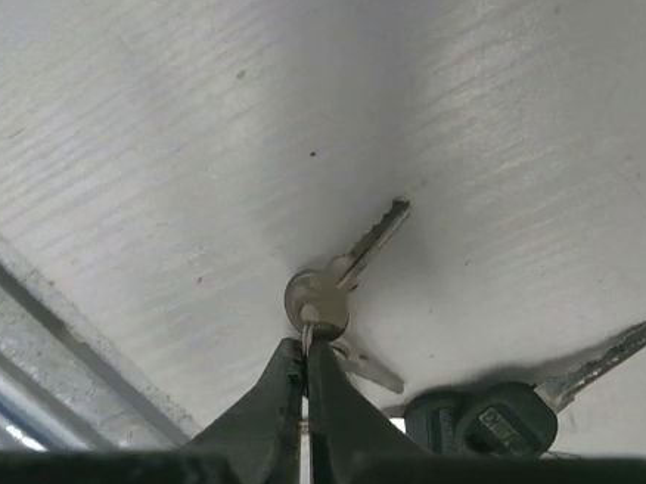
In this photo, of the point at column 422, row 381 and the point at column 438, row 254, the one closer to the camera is the point at column 438, row 254.
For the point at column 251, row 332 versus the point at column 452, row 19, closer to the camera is the point at column 452, row 19.
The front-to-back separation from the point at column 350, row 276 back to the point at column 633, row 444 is 4cm.
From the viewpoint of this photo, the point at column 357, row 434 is 8cm away.
